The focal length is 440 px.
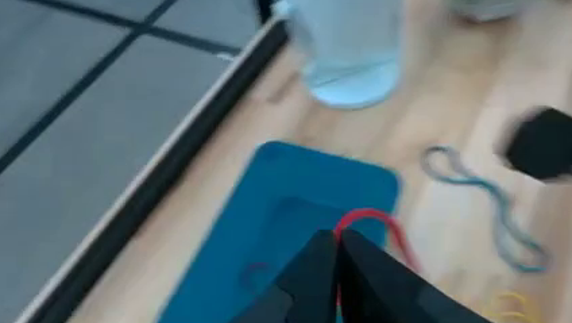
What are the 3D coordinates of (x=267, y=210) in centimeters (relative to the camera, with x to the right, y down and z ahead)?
(-1.6, 4.5, 40.1)

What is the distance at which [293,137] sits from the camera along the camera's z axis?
1.517 ft

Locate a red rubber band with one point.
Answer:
(368, 220)

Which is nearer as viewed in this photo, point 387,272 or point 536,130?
point 387,272

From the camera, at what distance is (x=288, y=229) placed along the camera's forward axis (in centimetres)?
39.5

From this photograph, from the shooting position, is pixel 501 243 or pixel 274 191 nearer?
pixel 501 243

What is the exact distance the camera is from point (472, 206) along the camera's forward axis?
379 millimetres

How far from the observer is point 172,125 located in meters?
1.73

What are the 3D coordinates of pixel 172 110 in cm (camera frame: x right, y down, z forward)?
(-45.8, -20.5, 178.4)

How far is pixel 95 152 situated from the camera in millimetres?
1716

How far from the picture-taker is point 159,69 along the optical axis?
1953mm

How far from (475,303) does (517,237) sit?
0.232 ft

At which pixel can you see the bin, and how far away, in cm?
(259, 238), 39.4 cm

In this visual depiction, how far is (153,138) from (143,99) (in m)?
0.24

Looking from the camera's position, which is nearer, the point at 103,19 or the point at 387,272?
the point at 387,272

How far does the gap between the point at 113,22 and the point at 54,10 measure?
43.3 centimetres

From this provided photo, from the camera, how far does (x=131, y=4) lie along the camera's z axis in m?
2.31

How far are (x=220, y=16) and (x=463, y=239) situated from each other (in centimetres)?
195.9

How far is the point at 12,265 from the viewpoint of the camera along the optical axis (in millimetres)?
1470
